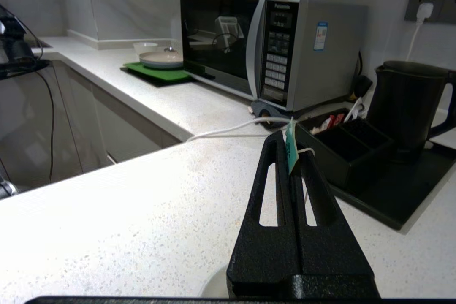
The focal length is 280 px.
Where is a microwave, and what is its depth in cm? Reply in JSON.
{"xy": [271, 50], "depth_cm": 65.6}
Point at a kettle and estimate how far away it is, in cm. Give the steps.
Position in the image: (411, 81)
Edges: (406, 161), (424, 64)
Size in the image = sqrt((424 - 406)^2 + (161 - 64)^2) = 99 px
True size: about 19.0 cm
Depth = focal length * true size / size in the image = 280 * 19.0 / 99 = 53.7 cm
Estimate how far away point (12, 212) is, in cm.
36.9
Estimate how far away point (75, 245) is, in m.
0.328
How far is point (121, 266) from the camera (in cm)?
31.1
